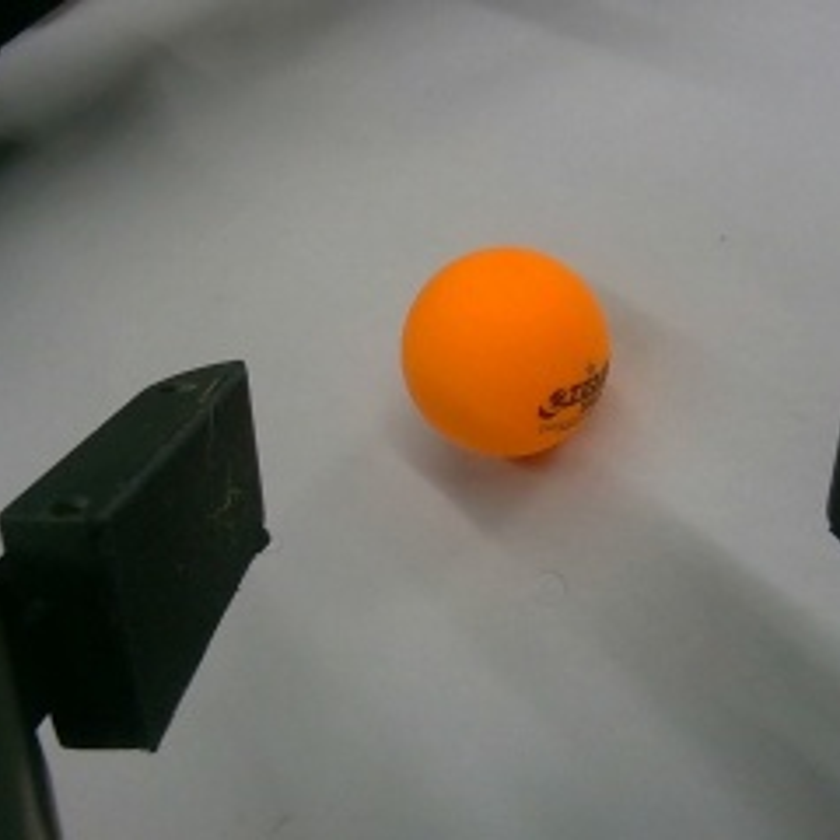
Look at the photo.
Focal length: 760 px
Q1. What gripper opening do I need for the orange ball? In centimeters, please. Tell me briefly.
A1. The orange ball: about 3.6 cm.

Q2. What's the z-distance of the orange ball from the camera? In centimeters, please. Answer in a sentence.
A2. The depth is 12.8 cm.

